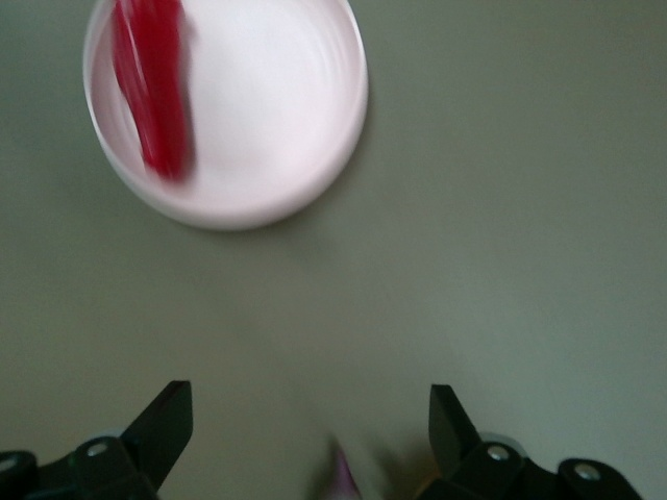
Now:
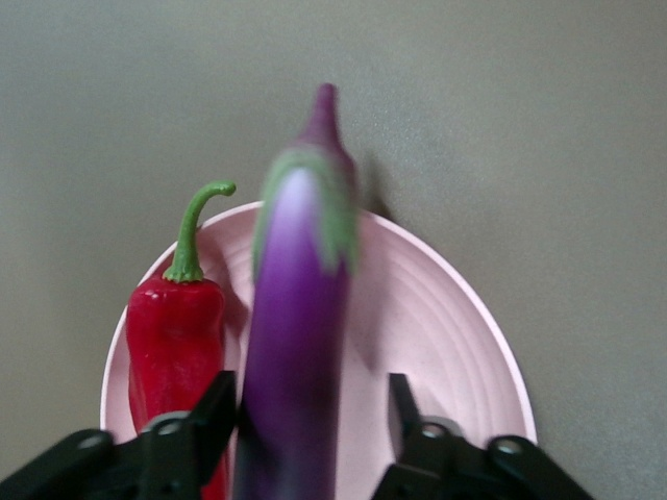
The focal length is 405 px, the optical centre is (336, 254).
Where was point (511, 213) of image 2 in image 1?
out of view
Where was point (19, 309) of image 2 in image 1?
out of view
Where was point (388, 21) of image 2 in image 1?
out of view
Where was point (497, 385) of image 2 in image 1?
[343, 28]
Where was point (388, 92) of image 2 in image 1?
out of view
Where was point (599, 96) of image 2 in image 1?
out of view
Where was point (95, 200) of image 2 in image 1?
out of view
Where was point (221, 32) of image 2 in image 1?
out of view
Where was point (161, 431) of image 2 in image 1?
on the gripper
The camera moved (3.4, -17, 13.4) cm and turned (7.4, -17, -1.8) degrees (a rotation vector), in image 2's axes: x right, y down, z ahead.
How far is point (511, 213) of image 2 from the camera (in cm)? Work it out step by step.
Same point in image 1: out of view, so can't triangulate
Depth by eye ≈ 17.2 cm
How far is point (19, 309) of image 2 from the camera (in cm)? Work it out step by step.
Same point in image 1: out of view, so can't triangulate
Depth by eye ≈ 26.8 cm
